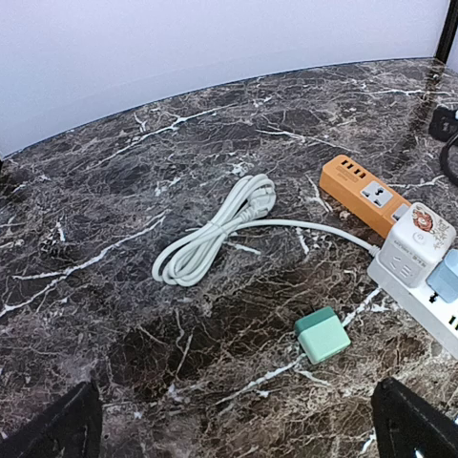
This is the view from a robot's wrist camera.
**Question:** Sideways adjustment for the light blue plug block seen at <454, 276>?
**Answer:** The off-center distance of the light blue plug block seen at <454, 276> from the gripper centerline is 20 centimeters to the right.

**Question:** How far forward, along the gripper's axis, is the light blue plug block seen at <454, 276> from the tips of the jaws?
**Answer:** To be level with the light blue plug block seen at <454, 276>, the gripper must still advance 15 centimeters.

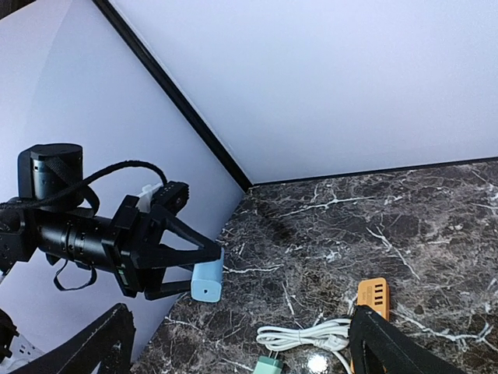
**Question:** Sideways adjustment for the light blue plug block seen at <206, 284>?
**Answer:** The off-center distance of the light blue plug block seen at <206, 284> from the gripper centerline is 3 centimeters to the left.

**Question:** How far forward, along the gripper's axis, is the light blue plug block seen at <206, 284> from the tips of the jaws?
**Answer:** To be level with the light blue plug block seen at <206, 284>, the gripper must still advance 11 centimeters.

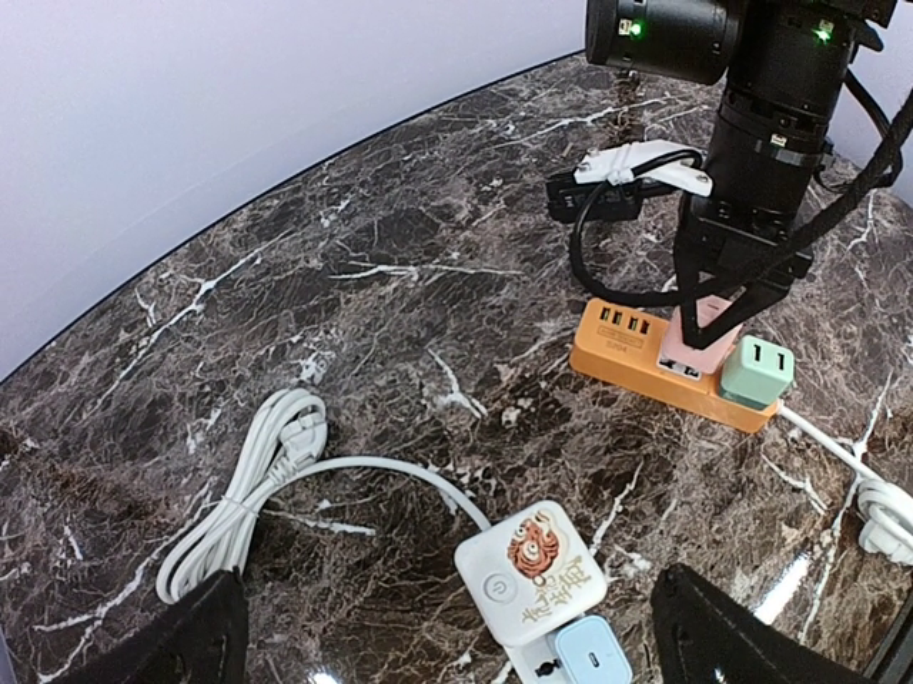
**Question:** Sideways adjustment for the orange power strip seen at <619, 338>?
**Answer:** The off-center distance of the orange power strip seen at <619, 338> from the gripper centerline is 12 centimeters to the right.

**Question:** How far forward, along the gripper's axis, is the green plug seen at <759, 369> from the tips of the jaws?
**Answer:** To be level with the green plug seen at <759, 369>, the gripper must still advance 17 centimeters.

